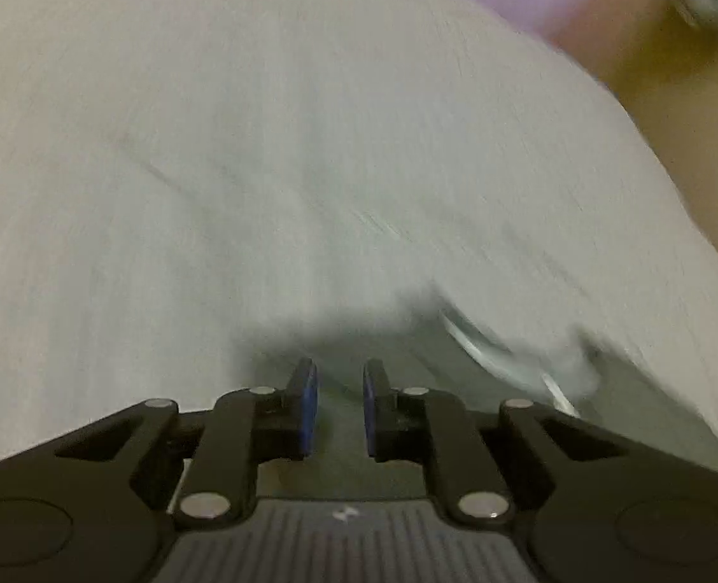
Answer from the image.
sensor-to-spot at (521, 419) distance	88 millimetres
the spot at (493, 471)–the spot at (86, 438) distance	75 millimetres
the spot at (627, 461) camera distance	67 millimetres
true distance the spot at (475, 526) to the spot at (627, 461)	30 millimetres
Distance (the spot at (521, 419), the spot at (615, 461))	23 millimetres
